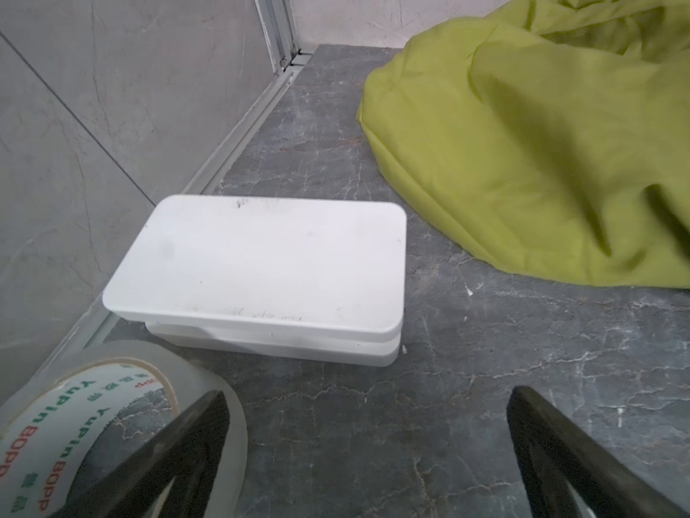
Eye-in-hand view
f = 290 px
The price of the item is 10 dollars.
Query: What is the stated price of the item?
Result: The stated price of the item is 10 dollars.
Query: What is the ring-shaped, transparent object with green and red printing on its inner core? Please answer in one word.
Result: Tape
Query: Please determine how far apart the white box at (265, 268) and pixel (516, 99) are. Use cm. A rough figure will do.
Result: 18 centimetres
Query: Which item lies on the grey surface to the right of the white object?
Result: The yellow-green fabric lies to the right of the white object.
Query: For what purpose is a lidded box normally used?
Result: Storing small items
